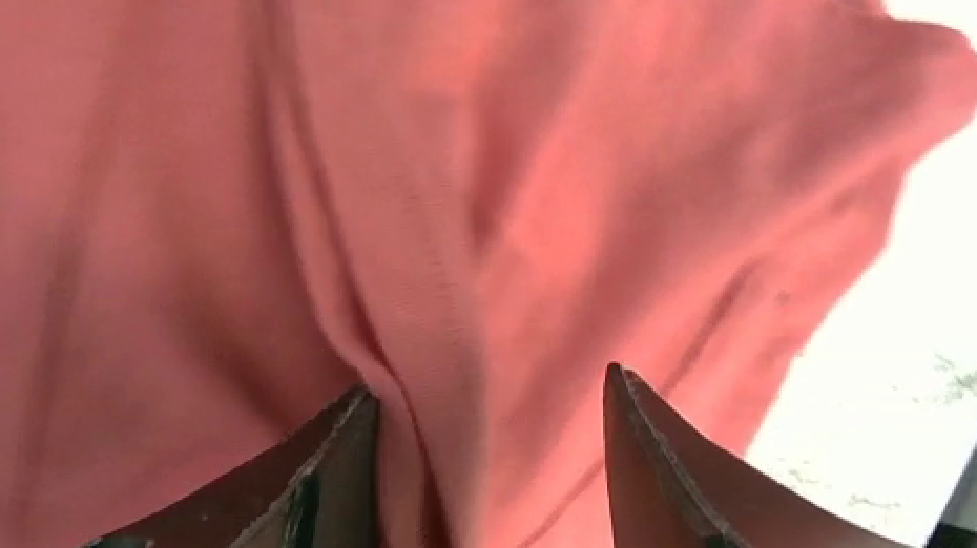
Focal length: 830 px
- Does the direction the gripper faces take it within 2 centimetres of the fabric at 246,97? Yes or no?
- No.
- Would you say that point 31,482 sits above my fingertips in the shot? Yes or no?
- No.
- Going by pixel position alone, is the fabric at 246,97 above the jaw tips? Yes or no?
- Yes.
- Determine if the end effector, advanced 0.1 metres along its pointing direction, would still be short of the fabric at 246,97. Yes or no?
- No.
